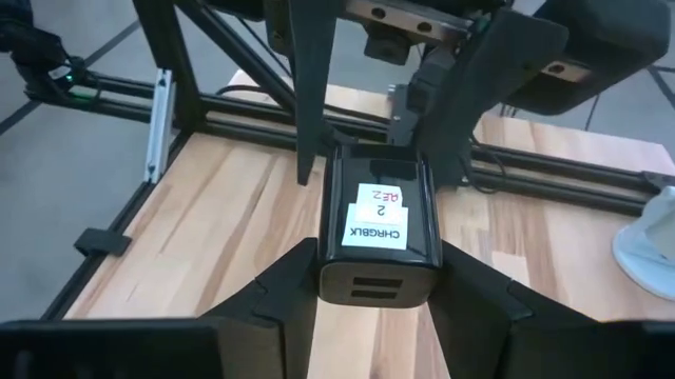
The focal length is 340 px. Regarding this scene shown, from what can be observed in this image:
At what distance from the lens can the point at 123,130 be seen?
0.53 m

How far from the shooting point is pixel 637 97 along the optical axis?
207.4cm

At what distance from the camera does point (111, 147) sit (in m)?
0.50

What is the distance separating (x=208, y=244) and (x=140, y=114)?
26.5cm

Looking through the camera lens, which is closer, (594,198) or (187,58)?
(187,58)

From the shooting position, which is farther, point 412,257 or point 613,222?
point 613,222

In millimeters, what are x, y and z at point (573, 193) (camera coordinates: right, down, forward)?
(335, 1, 490)

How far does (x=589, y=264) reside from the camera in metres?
0.43

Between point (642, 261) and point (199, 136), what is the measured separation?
62.3cm

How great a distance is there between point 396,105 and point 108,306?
1.575 ft

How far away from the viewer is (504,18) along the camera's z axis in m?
0.11

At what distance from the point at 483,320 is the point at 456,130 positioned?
0.07 metres

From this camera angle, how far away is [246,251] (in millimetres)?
412

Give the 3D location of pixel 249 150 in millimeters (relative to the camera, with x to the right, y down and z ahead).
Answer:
(-134, -63, 514)

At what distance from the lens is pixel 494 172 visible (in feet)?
1.65

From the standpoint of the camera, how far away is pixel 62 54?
51.7 cm

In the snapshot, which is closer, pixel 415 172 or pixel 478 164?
pixel 415 172
